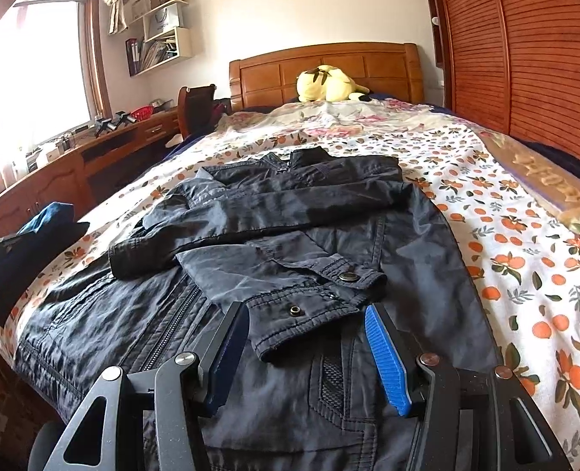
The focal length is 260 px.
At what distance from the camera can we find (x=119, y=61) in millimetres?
1468

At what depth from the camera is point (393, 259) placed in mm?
249

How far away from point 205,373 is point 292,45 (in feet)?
6.985

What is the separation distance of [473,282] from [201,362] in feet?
0.711

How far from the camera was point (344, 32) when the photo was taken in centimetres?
147.9

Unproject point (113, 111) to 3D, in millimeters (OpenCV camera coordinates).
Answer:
(-1414, -980, 1562)

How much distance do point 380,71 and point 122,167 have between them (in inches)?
72.13

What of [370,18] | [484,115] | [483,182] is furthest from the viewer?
[370,18]

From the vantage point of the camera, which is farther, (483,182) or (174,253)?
(483,182)

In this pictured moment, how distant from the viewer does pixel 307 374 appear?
5.74 inches

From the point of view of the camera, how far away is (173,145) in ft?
5.272

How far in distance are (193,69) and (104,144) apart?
1090 millimetres

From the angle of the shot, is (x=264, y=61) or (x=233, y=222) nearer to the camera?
(x=233, y=222)

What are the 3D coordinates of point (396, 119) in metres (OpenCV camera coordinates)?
(0.488, -0.544, 1.066)

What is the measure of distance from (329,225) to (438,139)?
581 millimetres

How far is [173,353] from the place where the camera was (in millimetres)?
180

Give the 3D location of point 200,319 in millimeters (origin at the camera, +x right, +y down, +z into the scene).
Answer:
(-78, 71, 209)

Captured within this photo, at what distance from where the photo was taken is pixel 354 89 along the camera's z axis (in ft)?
4.767

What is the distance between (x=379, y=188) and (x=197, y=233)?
0.808 feet

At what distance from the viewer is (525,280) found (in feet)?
0.580

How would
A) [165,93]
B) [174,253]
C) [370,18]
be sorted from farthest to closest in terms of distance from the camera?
[165,93], [370,18], [174,253]

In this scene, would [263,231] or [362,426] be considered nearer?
[362,426]

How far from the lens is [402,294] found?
0.652 ft
